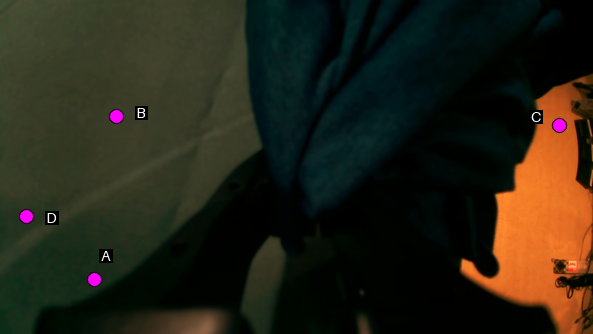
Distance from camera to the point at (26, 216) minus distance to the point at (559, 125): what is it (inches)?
-49.5 in
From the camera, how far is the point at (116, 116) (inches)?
4.4 in
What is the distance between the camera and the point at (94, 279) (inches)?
4.1 in
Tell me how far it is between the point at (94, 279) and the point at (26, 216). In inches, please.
1.4 in
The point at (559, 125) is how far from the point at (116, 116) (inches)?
77.3 in
